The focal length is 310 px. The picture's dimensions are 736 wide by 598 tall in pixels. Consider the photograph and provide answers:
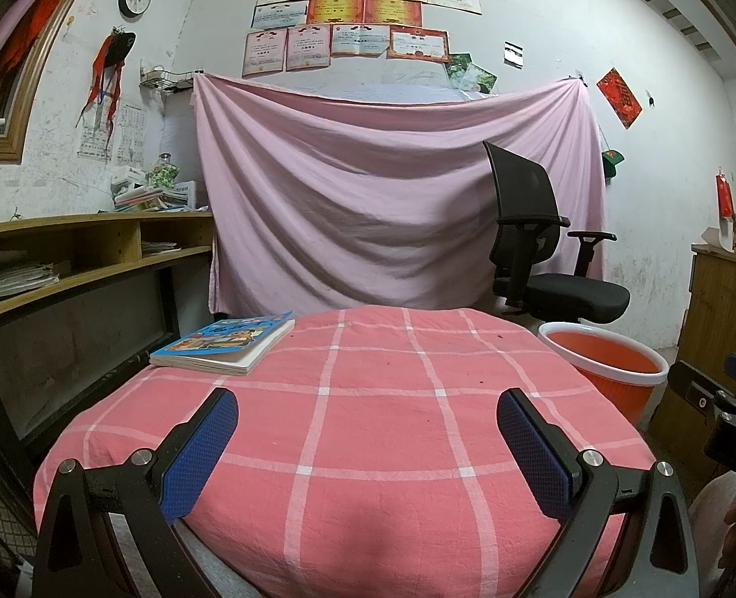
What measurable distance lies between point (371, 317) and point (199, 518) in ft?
1.295

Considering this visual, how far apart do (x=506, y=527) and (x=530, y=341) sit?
1.148 feet

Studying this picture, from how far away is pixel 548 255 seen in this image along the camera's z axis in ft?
3.805

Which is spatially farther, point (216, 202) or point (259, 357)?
point (216, 202)

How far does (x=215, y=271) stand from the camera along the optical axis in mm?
1106

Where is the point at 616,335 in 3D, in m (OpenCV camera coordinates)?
(0.532, 0.076, 0.499)

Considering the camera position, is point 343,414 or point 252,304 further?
point 252,304

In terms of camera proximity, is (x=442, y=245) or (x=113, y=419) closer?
(x=113, y=419)

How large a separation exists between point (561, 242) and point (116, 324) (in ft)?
6.306

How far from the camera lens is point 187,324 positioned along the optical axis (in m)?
1.304

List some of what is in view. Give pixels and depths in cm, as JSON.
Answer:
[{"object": "red checked cloth", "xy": [364, 417], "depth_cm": 23.9}, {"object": "blue book", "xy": [225, 341], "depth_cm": 34.3}, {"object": "pink sheet", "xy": [387, 205], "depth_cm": 114.9}]

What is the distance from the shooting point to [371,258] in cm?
119.9

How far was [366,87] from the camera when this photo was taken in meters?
1.093

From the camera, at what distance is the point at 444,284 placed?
123.5 centimetres

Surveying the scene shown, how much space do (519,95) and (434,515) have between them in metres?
1.554

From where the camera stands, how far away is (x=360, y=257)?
1.195m

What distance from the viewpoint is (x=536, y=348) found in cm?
39.4

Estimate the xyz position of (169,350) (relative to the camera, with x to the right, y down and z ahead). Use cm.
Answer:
(-24.7, 6.3, 32.5)
